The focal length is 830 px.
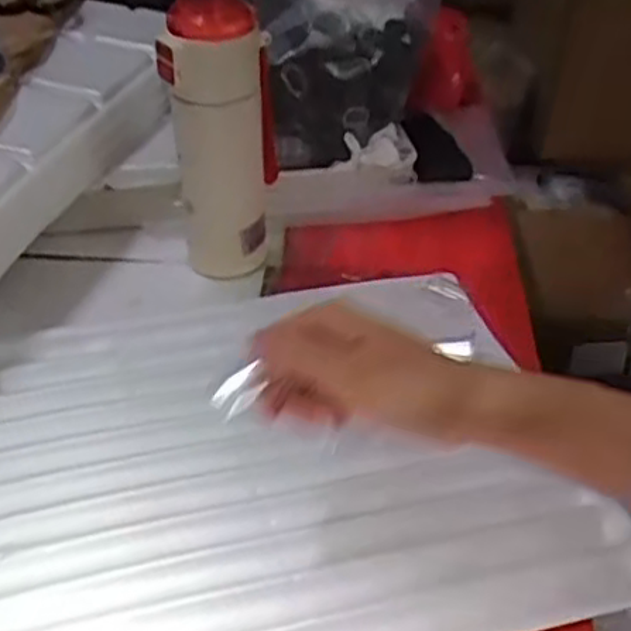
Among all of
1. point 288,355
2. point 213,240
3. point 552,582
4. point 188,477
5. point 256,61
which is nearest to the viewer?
point 288,355

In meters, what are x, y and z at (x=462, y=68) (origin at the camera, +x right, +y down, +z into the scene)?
(0.159, -0.269, 0.942)

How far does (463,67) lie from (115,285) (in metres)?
0.485

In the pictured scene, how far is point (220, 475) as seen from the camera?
49.7cm

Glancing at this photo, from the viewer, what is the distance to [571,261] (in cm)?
124.2

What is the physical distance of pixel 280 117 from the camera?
2.432 ft

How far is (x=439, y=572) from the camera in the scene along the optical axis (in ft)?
1.462

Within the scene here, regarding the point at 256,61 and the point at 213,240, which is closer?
the point at 256,61

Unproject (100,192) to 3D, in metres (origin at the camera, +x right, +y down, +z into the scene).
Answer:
(-0.181, -0.103, 0.700)

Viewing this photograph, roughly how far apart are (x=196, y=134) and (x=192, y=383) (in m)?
0.189

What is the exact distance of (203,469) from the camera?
499 millimetres

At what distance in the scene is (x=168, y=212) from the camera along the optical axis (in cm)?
70.8

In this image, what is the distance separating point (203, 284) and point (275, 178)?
0.105 meters

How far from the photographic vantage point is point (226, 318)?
62.0 centimetres

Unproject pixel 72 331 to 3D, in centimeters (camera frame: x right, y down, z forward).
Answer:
(-18.3, 1.2, 61.9)

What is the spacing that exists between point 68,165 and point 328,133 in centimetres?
23.1

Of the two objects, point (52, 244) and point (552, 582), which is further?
point (52, 244)

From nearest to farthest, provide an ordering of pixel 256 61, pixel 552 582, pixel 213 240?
pixel 552 582 → pixel 256 61 → pixel 213 240

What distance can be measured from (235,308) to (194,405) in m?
0.113

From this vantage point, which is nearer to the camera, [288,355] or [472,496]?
[288,355]

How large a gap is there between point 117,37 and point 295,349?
0.524 m

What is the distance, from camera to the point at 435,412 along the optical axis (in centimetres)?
37.5

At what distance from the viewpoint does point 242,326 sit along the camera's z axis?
23.87 inches
